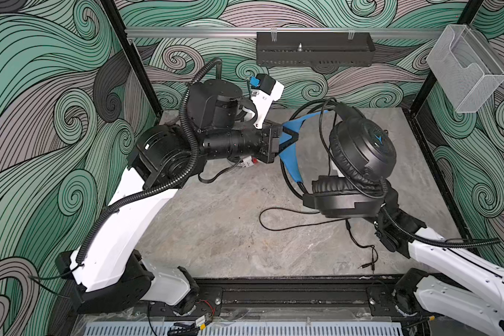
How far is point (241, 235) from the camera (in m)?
0.875
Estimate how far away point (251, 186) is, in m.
0.998
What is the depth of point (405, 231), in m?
0.561
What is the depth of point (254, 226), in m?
0.895
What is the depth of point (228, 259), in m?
0.828
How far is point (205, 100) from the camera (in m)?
0.350
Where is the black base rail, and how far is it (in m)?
(309, 292), 0.779 m
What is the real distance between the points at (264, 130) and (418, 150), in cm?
90.7
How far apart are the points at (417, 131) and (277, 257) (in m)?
0.859
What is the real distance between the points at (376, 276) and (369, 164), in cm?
64.0
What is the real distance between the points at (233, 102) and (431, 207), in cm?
88.4
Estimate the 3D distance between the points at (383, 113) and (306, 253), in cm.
74.0
